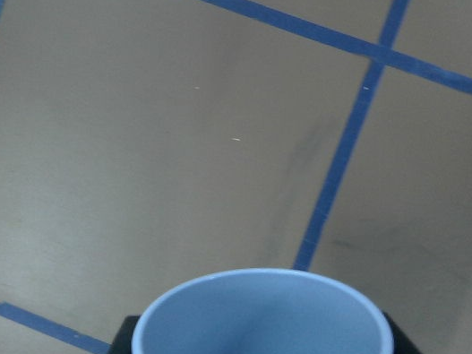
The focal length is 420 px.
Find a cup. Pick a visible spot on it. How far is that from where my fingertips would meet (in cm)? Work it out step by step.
Where the fingertips would meet: pixel (253, 328), depth ≈ 16.0 cm
Cup: pixel (268, 330), depth ≈ 16.0 cm
Forward = object depth − fingertip depth = 16.0 − 16.0 = 0.0 cm
Right of the fingertips ≈ 0.6 cm
Down from the fingertips ≈ 0.1 cm
Straight-line distance = √(forward² + right² + down²) = √(0.0² + 0.6² + 0.1²) = 0.6 cm
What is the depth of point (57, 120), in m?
0.271
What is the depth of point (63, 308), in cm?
27.3
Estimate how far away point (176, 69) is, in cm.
26.6
